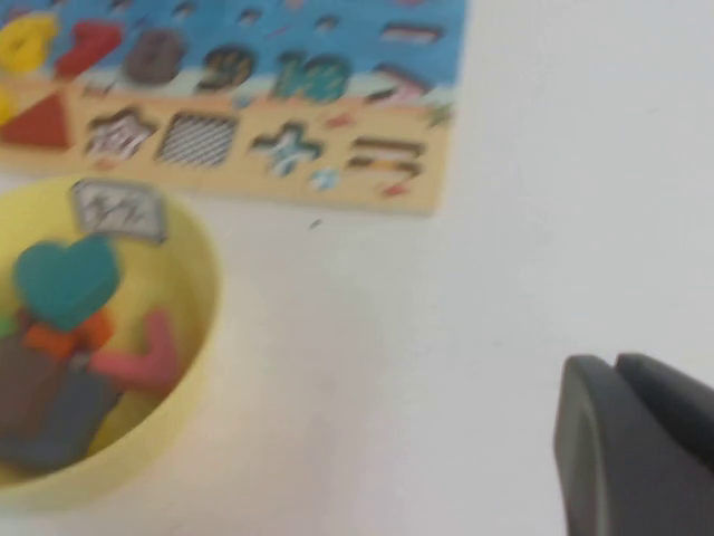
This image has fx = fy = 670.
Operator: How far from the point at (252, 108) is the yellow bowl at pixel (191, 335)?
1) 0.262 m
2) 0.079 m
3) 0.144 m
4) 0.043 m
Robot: 3)
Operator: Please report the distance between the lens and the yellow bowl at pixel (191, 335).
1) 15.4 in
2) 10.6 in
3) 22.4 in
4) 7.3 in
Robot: 2)
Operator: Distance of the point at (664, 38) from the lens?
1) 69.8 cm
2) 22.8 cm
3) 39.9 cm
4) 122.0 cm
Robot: 3)
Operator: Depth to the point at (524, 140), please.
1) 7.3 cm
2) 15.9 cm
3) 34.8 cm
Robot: 3)
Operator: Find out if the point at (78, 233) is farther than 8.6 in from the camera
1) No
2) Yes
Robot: 2)
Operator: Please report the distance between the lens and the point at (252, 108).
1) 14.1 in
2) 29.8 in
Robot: 1)
